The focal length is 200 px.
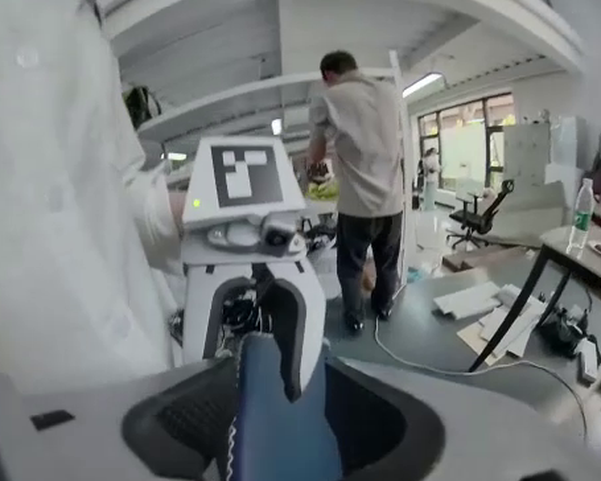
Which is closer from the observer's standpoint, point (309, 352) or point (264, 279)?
point (309, 352)

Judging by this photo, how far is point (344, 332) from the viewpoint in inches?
48.39

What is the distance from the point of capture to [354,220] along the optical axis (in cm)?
109.2

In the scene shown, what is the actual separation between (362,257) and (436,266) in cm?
180.8

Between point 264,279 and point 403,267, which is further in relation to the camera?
point 403,267

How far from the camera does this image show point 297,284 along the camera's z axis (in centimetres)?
16.4

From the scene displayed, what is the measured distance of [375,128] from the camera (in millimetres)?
904

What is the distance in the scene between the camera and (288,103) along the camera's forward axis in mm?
1596

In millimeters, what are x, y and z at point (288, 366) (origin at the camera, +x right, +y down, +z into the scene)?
(-8, 97, 136)

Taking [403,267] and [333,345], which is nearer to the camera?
[333,345]

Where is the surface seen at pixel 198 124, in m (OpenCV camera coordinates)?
(-0.861, -1.036, 1.503)

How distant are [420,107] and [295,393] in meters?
6.591

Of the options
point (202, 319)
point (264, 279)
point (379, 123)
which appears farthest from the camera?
point (379, 123)

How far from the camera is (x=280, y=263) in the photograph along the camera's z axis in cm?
16.8

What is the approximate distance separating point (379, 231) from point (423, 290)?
80.8 cm

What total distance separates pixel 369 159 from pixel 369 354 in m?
1.069

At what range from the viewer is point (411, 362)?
0.927 m

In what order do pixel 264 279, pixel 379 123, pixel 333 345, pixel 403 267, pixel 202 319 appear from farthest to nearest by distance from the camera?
pixel 403 267 > pixel 333 345 > pixel 379 123 > pixel 264 279 > pixel 202 319

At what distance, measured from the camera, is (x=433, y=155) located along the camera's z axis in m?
4.452

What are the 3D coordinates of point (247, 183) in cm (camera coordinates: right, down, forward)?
(-4.0, -4.5, 14.8)

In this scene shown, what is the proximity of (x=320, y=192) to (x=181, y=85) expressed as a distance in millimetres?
2659

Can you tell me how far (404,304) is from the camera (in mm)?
1381

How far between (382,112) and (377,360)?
1292mm
